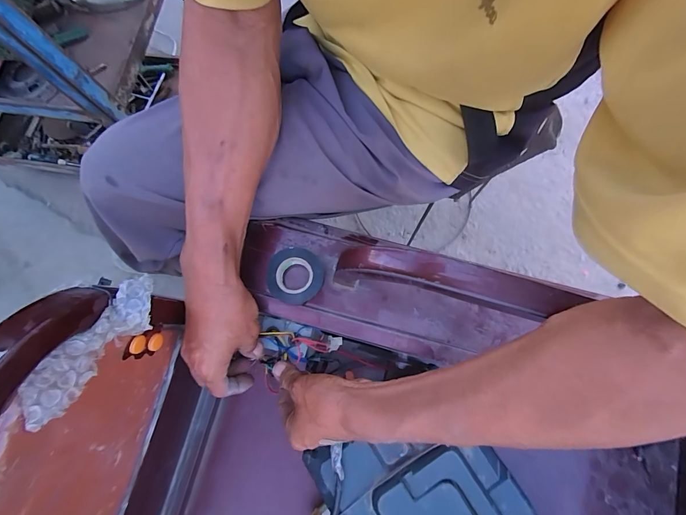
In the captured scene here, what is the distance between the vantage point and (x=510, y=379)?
0.763 ft

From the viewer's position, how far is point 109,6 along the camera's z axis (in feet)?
2.250

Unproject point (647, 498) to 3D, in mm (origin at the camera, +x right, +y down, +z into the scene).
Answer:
(424, 335, 487)

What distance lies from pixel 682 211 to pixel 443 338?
236 mm

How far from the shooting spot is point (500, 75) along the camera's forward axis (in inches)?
10.34

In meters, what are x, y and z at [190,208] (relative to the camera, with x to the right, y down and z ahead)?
(-0.141, -0.045, 0.311)

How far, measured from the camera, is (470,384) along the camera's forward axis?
0.252 m

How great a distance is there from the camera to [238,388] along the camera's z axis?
379 millimetres

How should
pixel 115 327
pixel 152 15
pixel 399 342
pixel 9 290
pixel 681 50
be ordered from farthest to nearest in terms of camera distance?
pixel 9 290
pixel 152 15
pixel 399 342
pixel 115 327
pixel 681 50

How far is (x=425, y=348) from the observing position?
0.362 m

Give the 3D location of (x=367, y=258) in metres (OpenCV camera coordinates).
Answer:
(0.023, 0.001, 0.325)

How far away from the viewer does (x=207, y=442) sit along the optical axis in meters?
0.513

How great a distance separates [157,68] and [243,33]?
0.865m

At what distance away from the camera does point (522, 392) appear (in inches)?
8.88

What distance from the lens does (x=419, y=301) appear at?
0.374m

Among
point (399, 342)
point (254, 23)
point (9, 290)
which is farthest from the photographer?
point (9, 290)

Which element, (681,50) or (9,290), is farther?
(9,290)

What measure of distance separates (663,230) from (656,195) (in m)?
0.018

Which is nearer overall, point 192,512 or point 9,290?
point 192,512

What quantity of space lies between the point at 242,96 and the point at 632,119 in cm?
28.0

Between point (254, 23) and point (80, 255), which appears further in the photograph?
point (80, 255)

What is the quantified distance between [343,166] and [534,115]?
0.218 metres

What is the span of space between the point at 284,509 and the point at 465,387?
0.403 m
